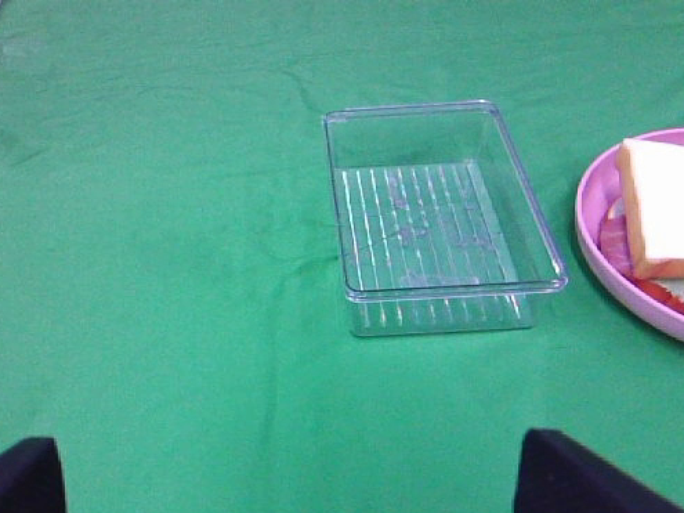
1. Along the approach vector, what's the offset from the TCP to the bread slice @ 675,185 in m?
0.339 m.
2. In this picture, the bread slice @ 675,185 is left of the gripper or right?
Right.
